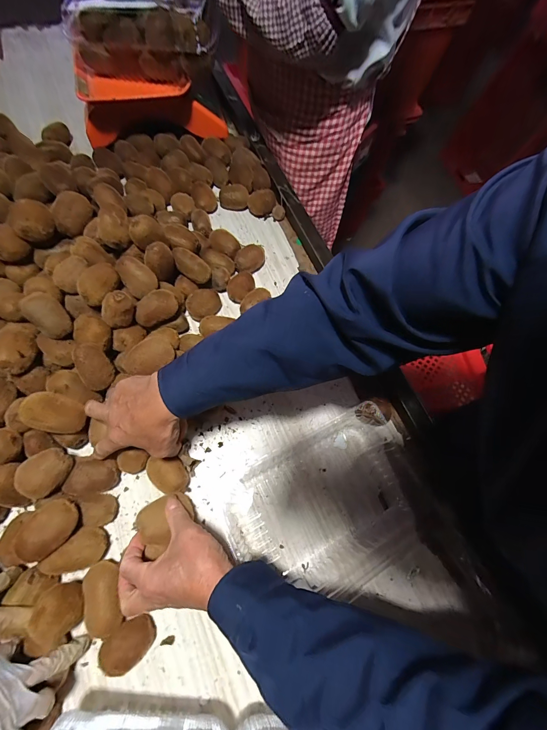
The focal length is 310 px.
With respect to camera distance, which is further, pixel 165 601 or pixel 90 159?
pixel 90 159

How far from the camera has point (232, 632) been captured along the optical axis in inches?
11.10

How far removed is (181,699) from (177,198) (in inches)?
30.88

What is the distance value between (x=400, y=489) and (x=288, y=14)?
0.69 m

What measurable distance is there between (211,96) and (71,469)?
2.759 feet

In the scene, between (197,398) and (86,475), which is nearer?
(197,398)

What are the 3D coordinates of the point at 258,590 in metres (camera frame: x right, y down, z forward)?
(-0.014, 0.217, 0.298)

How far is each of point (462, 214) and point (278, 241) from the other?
0.46 metres

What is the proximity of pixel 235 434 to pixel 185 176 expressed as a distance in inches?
21.29

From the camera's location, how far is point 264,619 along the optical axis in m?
0.28

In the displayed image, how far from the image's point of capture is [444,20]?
0.85m

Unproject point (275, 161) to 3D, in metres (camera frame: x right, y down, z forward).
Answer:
(0.004, -0.449, 0.683)

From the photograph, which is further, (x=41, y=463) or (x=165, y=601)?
(x=41, y=463)

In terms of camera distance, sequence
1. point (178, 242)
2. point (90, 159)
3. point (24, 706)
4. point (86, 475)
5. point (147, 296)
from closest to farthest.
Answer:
point (24, 706), point (86, 475), point (147, 296), point (178, 242), point (90, 159)

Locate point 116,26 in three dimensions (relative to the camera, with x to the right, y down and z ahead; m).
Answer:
(-0.279, -0.599, 0.547)

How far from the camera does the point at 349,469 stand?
484mm

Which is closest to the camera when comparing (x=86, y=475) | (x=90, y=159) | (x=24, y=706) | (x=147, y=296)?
(x=24, y=706)

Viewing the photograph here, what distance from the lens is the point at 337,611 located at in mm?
282

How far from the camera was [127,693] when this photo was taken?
36.8 centimetres

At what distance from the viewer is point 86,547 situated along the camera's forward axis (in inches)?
15.04

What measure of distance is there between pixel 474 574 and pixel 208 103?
1017 mm

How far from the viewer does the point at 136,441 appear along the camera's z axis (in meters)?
0.36

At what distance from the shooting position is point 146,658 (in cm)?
37.8
